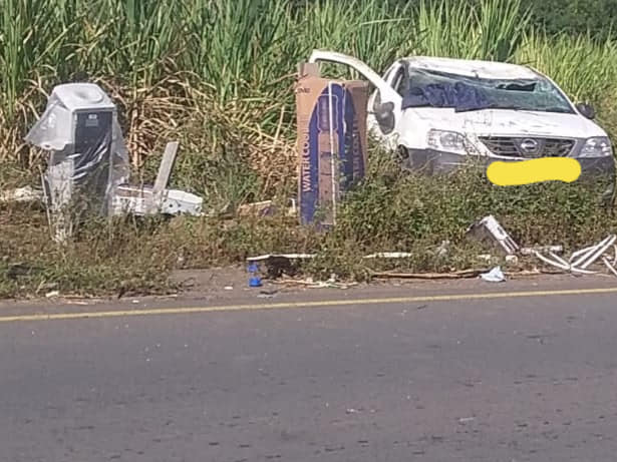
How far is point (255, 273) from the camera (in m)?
8.617
